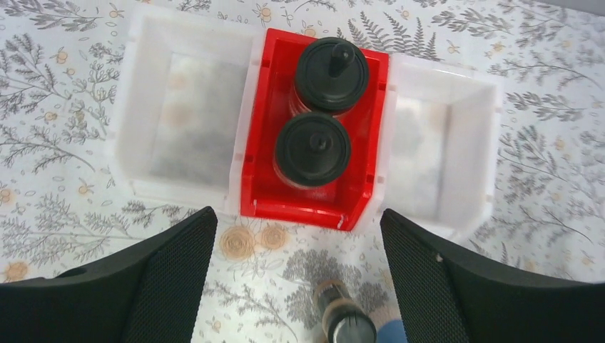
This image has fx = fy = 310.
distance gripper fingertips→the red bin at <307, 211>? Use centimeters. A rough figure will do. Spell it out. sixteen centimetres
